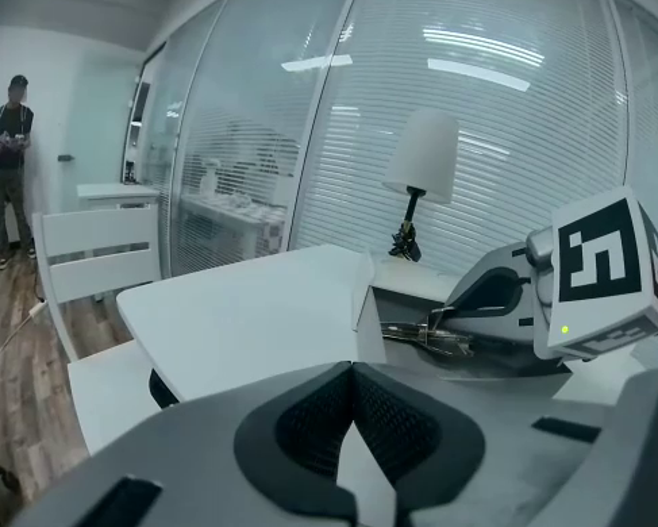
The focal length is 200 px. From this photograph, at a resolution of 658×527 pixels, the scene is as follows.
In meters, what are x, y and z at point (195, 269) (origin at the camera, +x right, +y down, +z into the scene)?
(-0.894, 0.041, 1.262)

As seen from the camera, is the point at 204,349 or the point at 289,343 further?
the point at 289,343

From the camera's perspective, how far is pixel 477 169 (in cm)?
46.8

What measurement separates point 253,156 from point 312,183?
0.35 m

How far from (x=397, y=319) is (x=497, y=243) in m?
0.48

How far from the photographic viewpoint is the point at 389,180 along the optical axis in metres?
0.38

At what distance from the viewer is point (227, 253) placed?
3.435 feet

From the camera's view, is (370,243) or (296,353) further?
(370,243)

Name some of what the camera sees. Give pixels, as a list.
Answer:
- person [8, 149]

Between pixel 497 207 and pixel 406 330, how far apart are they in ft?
1.70

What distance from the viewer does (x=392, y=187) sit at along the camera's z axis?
1.382ft

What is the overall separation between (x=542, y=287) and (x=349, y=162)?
2.139 ft

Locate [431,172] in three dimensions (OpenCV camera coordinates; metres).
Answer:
(0.191, -0.174, 0.337)

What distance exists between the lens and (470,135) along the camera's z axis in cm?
45.4

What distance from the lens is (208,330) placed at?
0.21 metres

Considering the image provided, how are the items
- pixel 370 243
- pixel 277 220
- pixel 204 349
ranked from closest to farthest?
pixel 204 349, pixel 370 243, pixel 277 220

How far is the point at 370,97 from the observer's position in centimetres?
55.9

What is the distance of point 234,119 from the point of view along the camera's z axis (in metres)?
0.85
